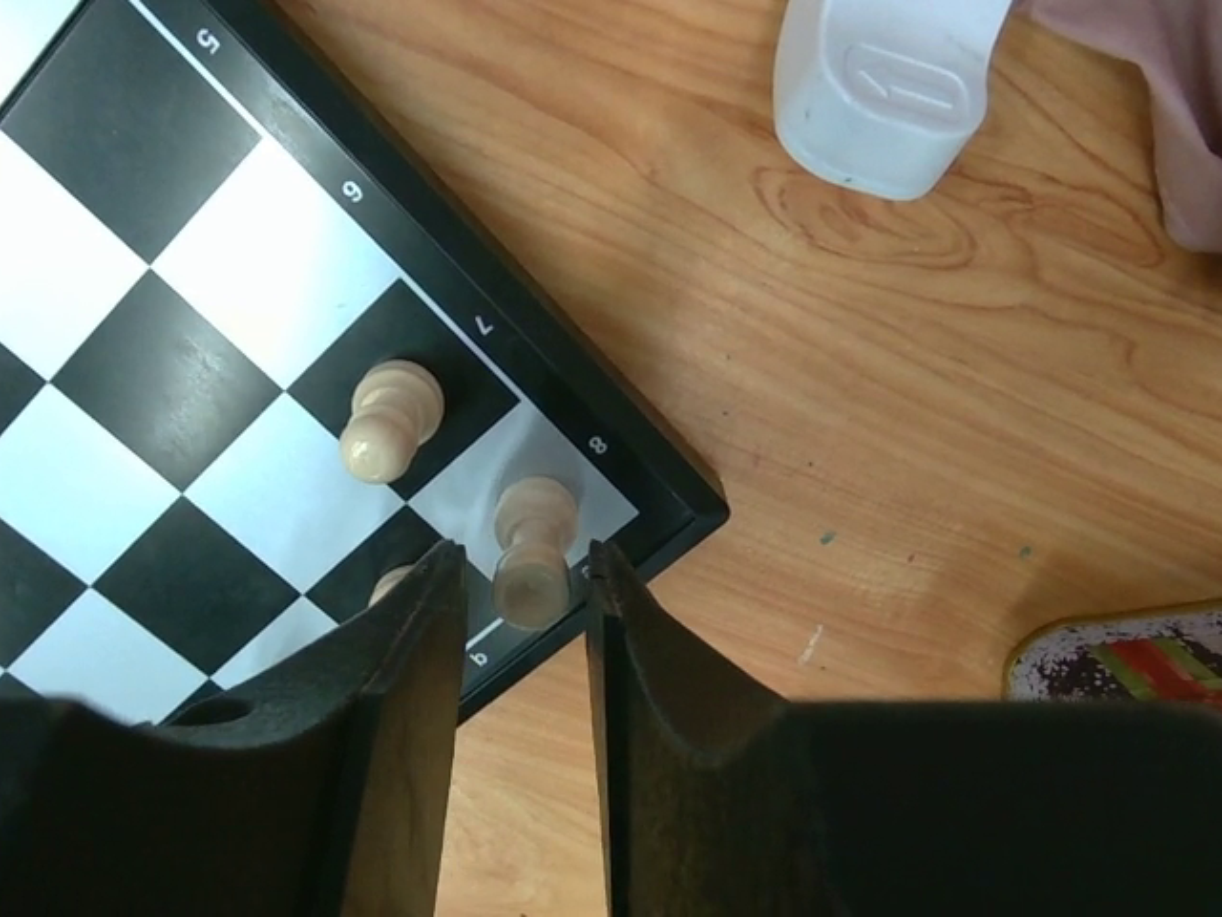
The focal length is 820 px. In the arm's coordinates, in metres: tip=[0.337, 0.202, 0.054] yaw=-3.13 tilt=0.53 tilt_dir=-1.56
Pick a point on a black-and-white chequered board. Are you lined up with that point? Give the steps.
Black-and-white chequered board: pixel (98, 272)
Spot straight below the gripper: (526, 561)
Error right in the picture ≈ -0.076 m
Error up in the picture ≈ 0.049 m
Picture right, in the arm's axes = (cos(yaw), sin(yaw)) = (cos(-3.13), sin(-3.13)) = (-1.000, -0.012)
Picture up, in the arm's axes = (-sin(yaw), cos(yaw)) = (0.012, -1.000)
Move = error right * picture right + error up * picture up = -0.076 * (-1.000, -0.012) + 0.049 * (0.012, -1.000) = (0.077, -0.048) m
Target = tip + move = (0.337, 0.202) + (0.077, -0.048) = (0.414, 0.154) m
Distance to move = sqrt(0.077^2 + (-0.048)^2) = 0.091 m
Lined up (within 0.02 m)? 0.091 >= 0.02, so no
